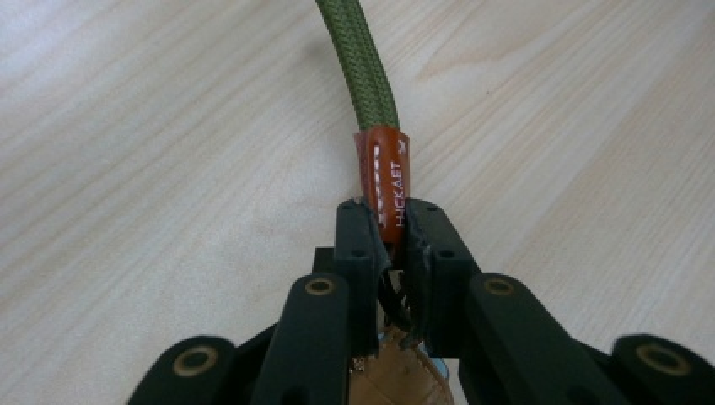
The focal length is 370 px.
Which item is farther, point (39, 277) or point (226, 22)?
point (226, 22)

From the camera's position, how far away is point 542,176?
13.7 cm

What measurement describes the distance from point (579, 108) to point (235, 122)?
13.4 centimetres

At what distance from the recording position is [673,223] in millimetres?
137

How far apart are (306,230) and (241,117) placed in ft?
0.156

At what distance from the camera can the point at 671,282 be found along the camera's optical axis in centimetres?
13.1

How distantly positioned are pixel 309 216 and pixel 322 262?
44mm

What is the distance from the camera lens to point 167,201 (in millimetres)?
122

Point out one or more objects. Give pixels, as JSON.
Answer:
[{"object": "green cord", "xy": [358, 58]}]

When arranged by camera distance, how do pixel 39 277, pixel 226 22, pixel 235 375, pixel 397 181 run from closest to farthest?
pixel 235 375, pixel 397 181, pixel 39 277, pixel 226 22

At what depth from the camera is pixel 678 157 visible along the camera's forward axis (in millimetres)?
144

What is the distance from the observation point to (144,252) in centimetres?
11.8

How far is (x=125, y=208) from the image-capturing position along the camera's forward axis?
121 mm

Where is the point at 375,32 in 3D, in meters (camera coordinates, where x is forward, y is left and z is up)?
(0.145, -0.007, 0.068)

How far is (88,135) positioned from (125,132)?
12mm

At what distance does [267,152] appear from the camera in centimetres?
13.0

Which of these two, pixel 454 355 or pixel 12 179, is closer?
pixel 454 355

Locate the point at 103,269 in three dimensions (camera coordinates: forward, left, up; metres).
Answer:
(0.116, 0.081, -0.021)
